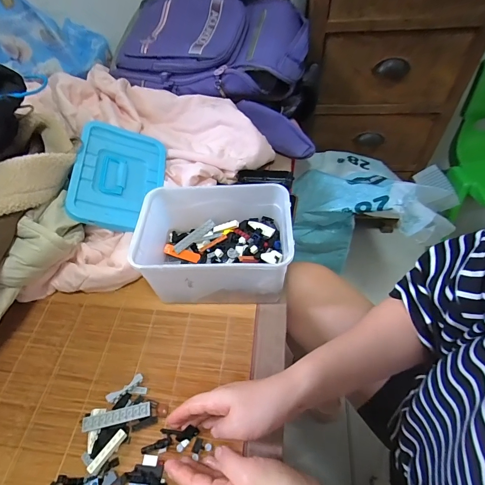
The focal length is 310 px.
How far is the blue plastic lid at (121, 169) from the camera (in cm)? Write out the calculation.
Edges: (129, 130), (104, 228)
Real size ≈ 18.3 cm
Size in the image = √((129 - 104)² + (228 - 130)²) = 101 px
Distance from the camera = focal length · real size / size in the image = 310 · 18.3 / 101 = 56.2 cm
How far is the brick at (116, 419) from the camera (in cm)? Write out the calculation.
Edges: (81, 425), (151, 408)
Real size ≈ 8.8 cm
Size in the image = √((151 - 81)² + (425 - 408)²) = 72 px
Distance from the camera = focal length · real size / size in the image = 310 · 8.8 / 72 = 37.9 cm
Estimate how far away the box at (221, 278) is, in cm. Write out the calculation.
Edges: (129, 246), (294, 246)
Real size ≈ 25.5 cm
Size in the image = 294 - 129 = 165 px
Distance from the camera = focal length · real size / size in the image = 310 · 25.5 / 165 = 47.9 cm
